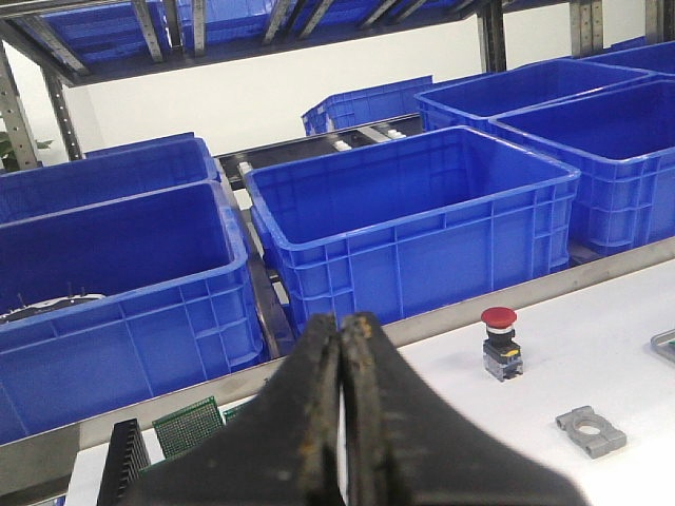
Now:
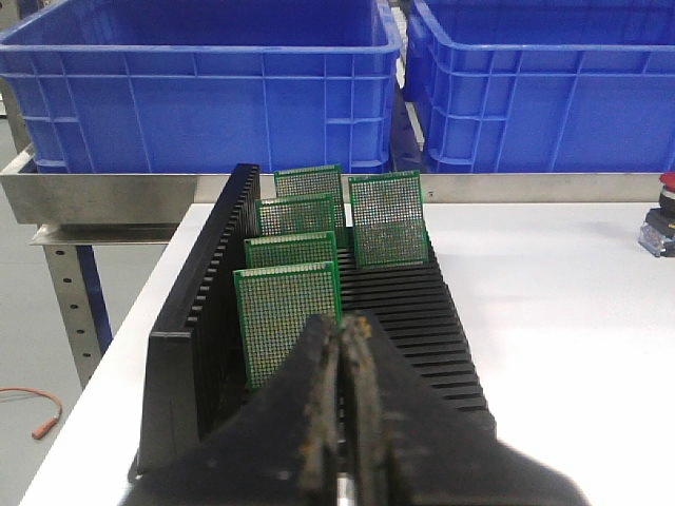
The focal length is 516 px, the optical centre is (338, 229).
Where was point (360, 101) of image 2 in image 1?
[222, 311]
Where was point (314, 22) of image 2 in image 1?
[166, 221]
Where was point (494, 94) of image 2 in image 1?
[336, 273]
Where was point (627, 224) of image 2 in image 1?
[474, 349]
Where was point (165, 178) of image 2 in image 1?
[43, 436]
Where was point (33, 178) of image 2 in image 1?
out of view
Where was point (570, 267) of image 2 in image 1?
hidden
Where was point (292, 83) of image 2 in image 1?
[154, 315]
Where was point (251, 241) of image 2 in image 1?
out of view
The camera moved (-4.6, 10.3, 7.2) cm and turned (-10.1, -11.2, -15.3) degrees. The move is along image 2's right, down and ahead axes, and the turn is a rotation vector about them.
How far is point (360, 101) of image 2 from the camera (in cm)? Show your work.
Match in image 1: (222, 311)
Lens distortion: small
Corrected for the turn = (222, 311) rotated by (10.1, 11.2, 15.3) degrees = (319, 200)
Disparity in y = 200 − 101 = 99 px
Pixels from centre = 200 − 229 = -29 px
Depth = (focal length × move down − pixels from centre × move ahead) / disparity = (516 × 10.3 − (-29) × 7.2) / 99 = (5314.8 − (-208.8)) / 99 = 5523.6 / 99 = 55.8 cm
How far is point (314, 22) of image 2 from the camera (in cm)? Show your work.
Match in image 1: (166, 221)
Lens distortion: small
Corrected for the turn = (166, 221) rotated by (10.1, 11.2, 15.3) degrees = (289, 100)
Disparity in y = 100 − 22 = 78 px
Pixels from centre = 100 − 229 = -129 px
Depth = (focal length × move down − pixels from centre × move ahead) / disparity = (516 × 10.3 − (-129) × 7.2) / 78 = (5314.8 − (-928.8)) / 78 = 6243.6 / 78 = 80.0 cm
